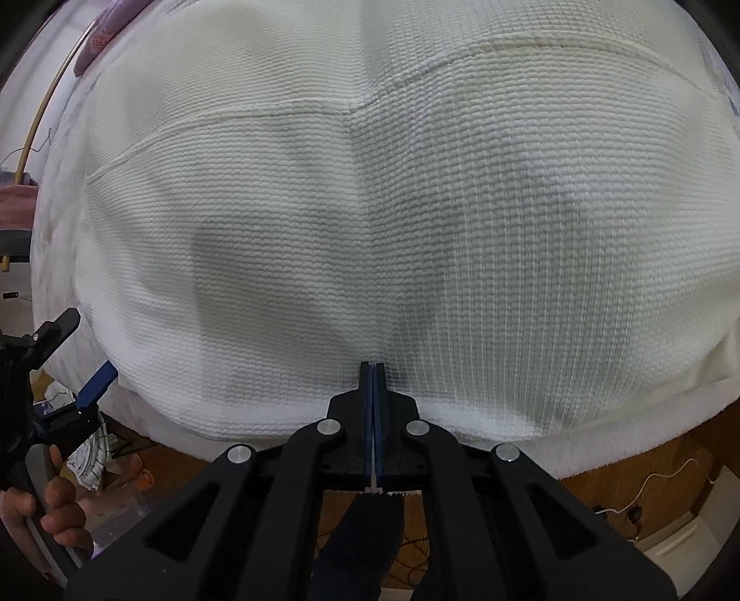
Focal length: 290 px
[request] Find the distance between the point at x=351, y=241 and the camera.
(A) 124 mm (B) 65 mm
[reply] (A)
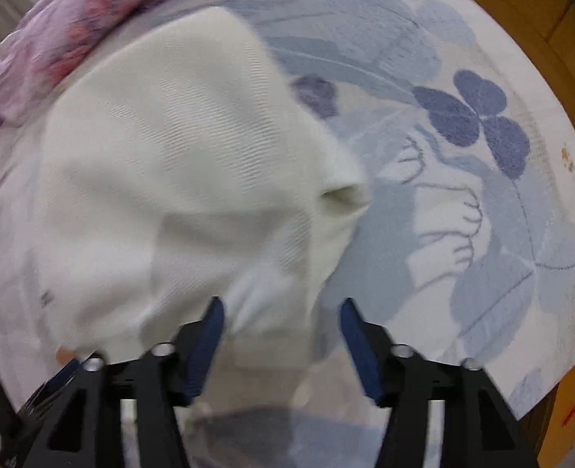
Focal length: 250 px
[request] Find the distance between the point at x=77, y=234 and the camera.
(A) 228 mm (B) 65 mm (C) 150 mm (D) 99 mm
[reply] (C)
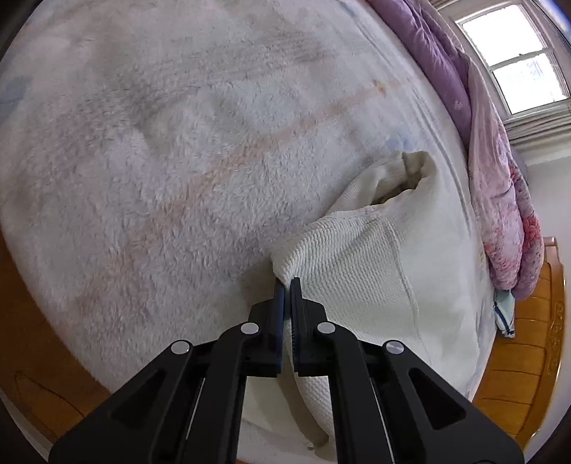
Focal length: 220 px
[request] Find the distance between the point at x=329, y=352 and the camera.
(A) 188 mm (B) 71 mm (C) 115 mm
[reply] (B)
